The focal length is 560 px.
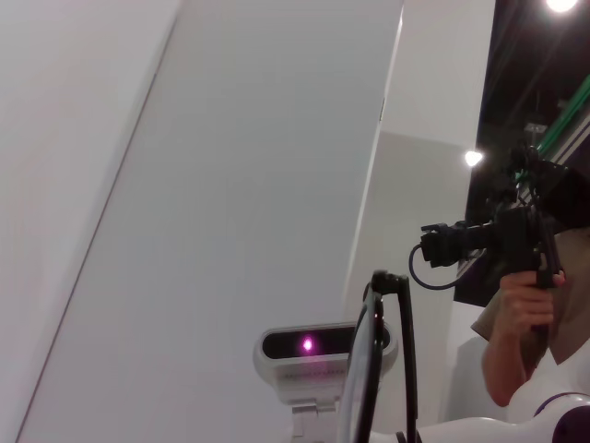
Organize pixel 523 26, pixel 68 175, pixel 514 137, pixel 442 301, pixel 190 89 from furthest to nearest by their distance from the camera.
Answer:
pixel 514 137 → pixel 523 26 → pixel 442 301 → pixel 190 89 → pixel 68 175

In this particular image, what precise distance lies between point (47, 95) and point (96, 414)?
0.426 metres

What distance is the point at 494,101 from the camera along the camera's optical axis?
4.807 meters

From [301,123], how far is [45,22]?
0.411m

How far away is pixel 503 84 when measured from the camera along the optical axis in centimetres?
459.4

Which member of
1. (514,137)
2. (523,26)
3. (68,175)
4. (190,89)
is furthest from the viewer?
(514,137)

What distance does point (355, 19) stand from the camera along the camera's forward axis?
1010 millimetres

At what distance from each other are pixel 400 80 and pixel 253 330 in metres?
1.698

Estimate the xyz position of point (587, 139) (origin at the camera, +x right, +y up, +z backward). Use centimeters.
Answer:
(200.6, 56.6, -381.1)

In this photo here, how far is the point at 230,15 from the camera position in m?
1.019

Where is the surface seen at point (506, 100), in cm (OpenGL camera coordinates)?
(182.4, 104.0, -475.1)

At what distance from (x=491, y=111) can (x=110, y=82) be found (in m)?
4.622

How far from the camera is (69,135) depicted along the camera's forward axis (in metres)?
0.761

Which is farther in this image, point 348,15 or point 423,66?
point 423,66

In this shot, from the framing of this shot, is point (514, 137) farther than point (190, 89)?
Yes

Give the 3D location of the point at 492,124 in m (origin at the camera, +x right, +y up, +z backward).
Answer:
(1.824, 0.895, -5.068)

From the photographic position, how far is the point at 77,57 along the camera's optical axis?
0.751 metres

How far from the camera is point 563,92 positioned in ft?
14.672

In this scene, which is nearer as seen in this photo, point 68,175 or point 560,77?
point 68,175

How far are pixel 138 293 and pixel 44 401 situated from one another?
0.189 m

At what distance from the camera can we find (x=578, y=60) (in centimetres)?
413.7

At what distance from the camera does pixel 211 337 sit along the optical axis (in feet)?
2.651

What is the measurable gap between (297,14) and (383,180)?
118.4 centimetres
